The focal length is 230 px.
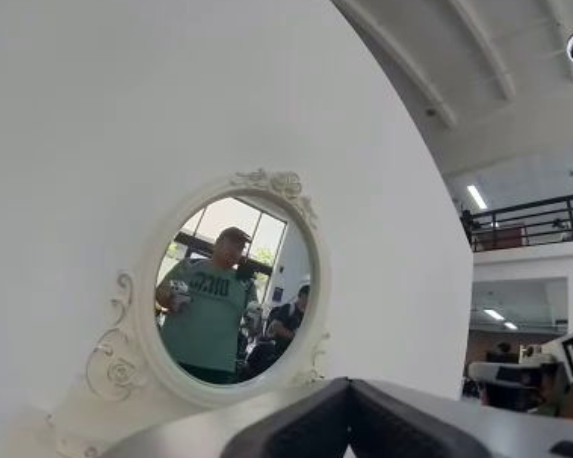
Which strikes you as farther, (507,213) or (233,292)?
(507,213)

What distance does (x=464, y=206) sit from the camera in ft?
16.737

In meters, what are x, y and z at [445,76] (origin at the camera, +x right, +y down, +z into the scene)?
(3.166, -3.529, 3.842)

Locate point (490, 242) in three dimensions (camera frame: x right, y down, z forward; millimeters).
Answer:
(3502, 110, 2969)

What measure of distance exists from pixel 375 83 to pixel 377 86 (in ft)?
0.067

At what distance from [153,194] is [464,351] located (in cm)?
201.0

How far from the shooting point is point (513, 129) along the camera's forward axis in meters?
3.355

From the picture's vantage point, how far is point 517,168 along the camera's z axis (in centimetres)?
351.9

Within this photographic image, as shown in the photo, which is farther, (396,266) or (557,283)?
(557,283)

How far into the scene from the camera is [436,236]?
1199 millimetres

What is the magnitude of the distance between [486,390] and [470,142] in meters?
6.046

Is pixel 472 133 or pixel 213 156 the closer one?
pixel 213 156

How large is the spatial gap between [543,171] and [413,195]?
216.54 inches

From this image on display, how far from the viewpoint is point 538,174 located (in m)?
3.260

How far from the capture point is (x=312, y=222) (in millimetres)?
758

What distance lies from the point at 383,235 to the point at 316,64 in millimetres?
848

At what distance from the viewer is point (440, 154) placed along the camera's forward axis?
15.571 feet

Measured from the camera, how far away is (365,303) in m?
0.802

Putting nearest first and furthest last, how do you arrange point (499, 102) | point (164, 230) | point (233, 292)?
point (164, 230) → point (233, 292) → point (499, 102)

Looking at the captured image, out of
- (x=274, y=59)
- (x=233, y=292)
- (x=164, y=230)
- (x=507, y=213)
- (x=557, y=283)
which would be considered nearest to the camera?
(x=164, y=230)

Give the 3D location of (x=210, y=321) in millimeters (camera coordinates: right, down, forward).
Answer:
(-214, 242, 597)

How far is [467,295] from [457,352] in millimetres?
479

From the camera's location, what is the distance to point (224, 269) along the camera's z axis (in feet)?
2.114
